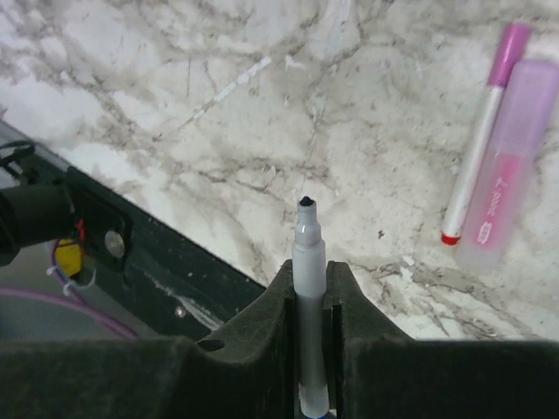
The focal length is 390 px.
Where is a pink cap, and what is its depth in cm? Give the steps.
Location: (515, 35)
Edge pixels: (498, 85), (520, 24)
Size in the image = √((520 - 498)² + (85 - 24)²) = 65 px
True size ≈ 3.1 cm
Distance = focal length · true size / size in the image = 390 · 3.1 / 65 = 18.6 cm
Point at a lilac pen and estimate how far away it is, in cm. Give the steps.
Location: (518, 131)
Edge pixels: (473, 271), (542, 61)
Size in the image = √((542 - 473)² + (271 - 61)²) = 221 px
True size ≈ 11.9 cm
Distance = focal length · true size / size in the image = 390 · 11.9 / 221 = 21.0 cm
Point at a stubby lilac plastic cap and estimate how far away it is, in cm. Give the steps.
Location: (529, 99)
Edge pixels: (512, 152), (541, 60)
Size in the image = √((541 - 512)² + (152 - 60)²) = 96 px
True size ≈ 4.5 cm
Distance = focal length · true size / size in the image = 390 · 4.5 / 96 = 18.3 cm
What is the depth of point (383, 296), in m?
0.279
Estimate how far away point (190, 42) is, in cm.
30.2
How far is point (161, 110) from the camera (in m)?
0.336
